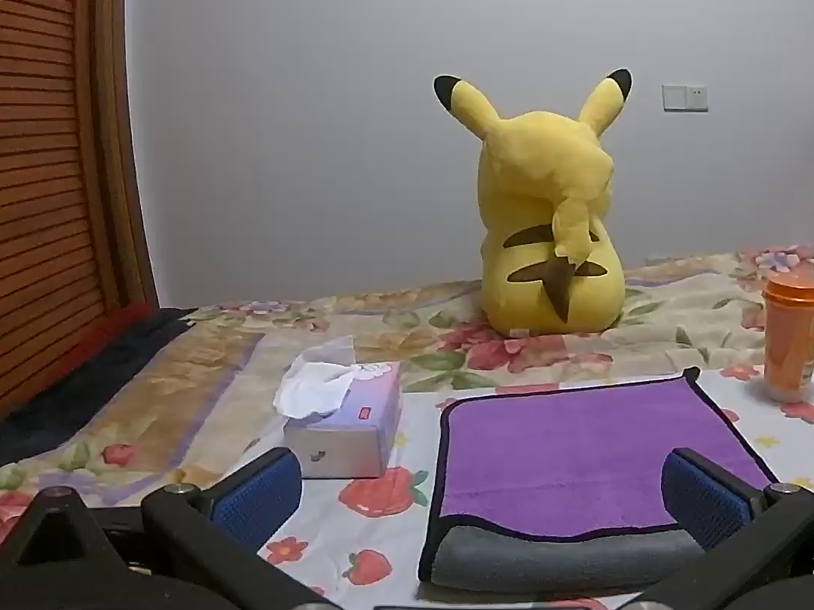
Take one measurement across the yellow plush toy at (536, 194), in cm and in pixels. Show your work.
Physical size ~ 34.5 cm
Opposite edges: (534, 112), (542, 334)
Apparent size = sqrt((542 - 534)**2 + (334 - 112)**2) = 222 px
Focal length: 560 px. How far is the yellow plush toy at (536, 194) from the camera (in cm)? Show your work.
Depth = focal length * physical size / apparent size = 560 * 34.5 / 222 = 87.0 cm
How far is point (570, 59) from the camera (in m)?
1.691
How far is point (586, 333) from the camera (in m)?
0.861
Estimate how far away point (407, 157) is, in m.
1.767
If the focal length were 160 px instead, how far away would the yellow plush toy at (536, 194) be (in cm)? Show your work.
Depth = focal length * physical size / apparent size = 160 * 34.5 / 222 = 24.9 cm
